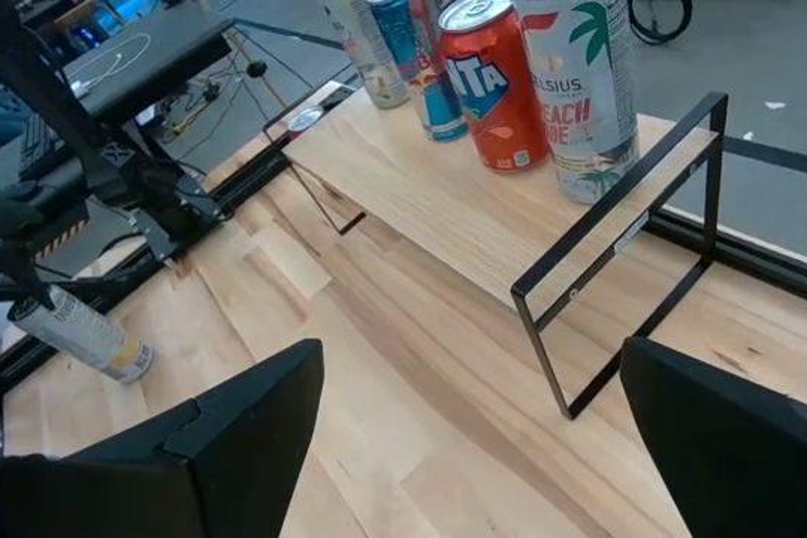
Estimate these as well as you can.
[request] With one ping from a sonar on the camera, would it pick up the echo off the can near x=574, y=29 before the one off the blue canned beverage near x=414, y=53?
[reply] yes
[request] Suppose one were moved onto the camera's line of sight to the other, both keeping their distances. Which of the blue canned beverage near x=414, y=53 or the can near x=574, y=29 would do the blocking?
[reply] the can
[request] To swap the can near x=574, y=29 and the blue canned beverage near x=414, y=53, which way should someone at the camera slide the blue canned beverage near x=414, y=53, right or left?
[reply] right
[request] Say someone nudges the can near x=574, y=29 straight toward the middle of the picture. Would it slide left or right?
[reply] left
